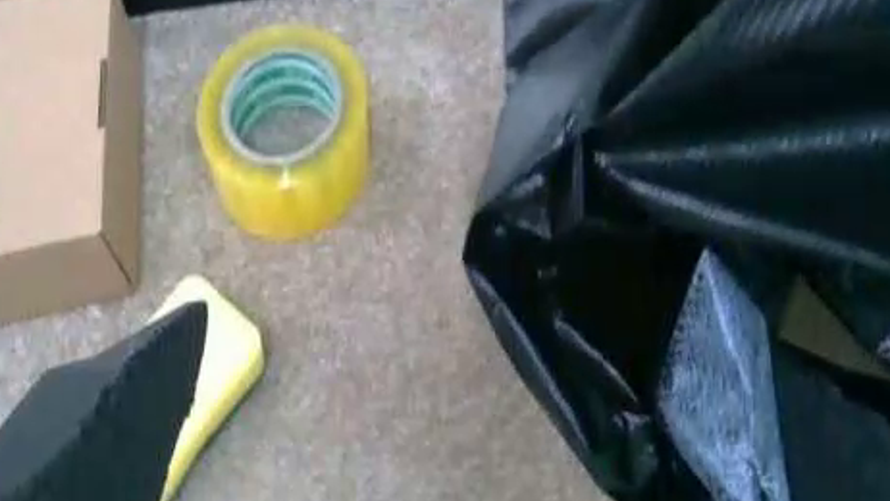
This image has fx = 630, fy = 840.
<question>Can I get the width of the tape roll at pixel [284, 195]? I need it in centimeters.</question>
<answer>12.1</answer>
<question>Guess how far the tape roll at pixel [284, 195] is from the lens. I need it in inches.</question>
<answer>17.0</answer>
